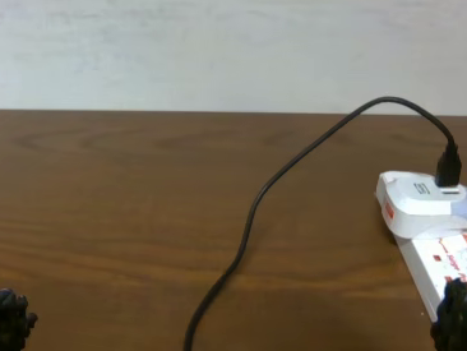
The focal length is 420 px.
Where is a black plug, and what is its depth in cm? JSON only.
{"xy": [448, 170], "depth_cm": 32.6}
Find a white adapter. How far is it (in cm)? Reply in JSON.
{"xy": [431, 215], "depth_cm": 31.9}
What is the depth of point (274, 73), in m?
0.590
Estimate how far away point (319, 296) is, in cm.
31.1
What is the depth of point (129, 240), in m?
0.374
